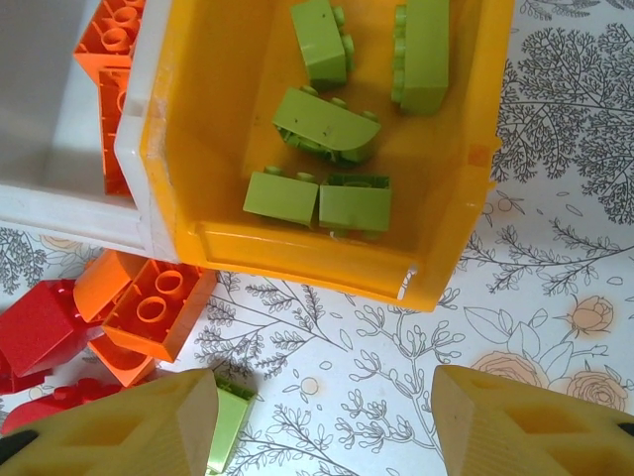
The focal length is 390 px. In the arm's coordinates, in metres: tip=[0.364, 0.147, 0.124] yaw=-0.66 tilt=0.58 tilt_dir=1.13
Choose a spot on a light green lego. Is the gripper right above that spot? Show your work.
Light green lego: at (421, 24)
Going straight down, the gripper lands at: (351, 332)
Error right in the image ~ 0.038 m
Error up in the image ~ 0.141 m
Image right, in the arm's axes = (cos(yaw), sin(yaw)) = (cos(-0.66), sin(-0.66)) = (0.790, -0.613)
Image up, in the arm's axes = (-sin(yaw), cos(yaw)) = (0.613, 0.790)
Move = error right * image right + error up * image up = 0.038 * (0.790, -0.613) + 0.141 * (0.613, 0.790) = (0.116, 0.088) m
New position = tip + move = (0.364, 0.147) + (0.116, 0.088) = (0.480, 0.235) m
Distance to move = sqrt(0.116**2 + 0.088**2) = 0.146 m
Lined up (within 0.02 m)? 0.146 >= 0.02, so no
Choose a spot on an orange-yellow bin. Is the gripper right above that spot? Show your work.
Orange-yellow bin: at (230, 63)
Going straight down, the gripper lands at: (351, 332)
Error right in the image ~ -0.050 m
Error up in the image ~ 0.125 m
Image right, in the arm's axes = (cos(yaw), sin(yaw)) = (cos(-0.66), sin(-0.66)) = (0.790, -0.613)
Image up, in the arm's axes = (-sin(yaw), cos(yaw)) = (0.613, 0.790)
Move = error right * image right + error up * image up = -0.050 * (0.790, -0.613) + 0.125 * (0.613, 0.790) = (0.037, 0.129) m
New position = tip + move = (0.364, 0.147) + (0.037, 0.129) = (0.401, 0.276) m
Distance to move = sqrt(0.037**2 + 0.129**2) = 0.134 m
Lined up (within 0.02 m)? 0.134 >= 0.02, so no
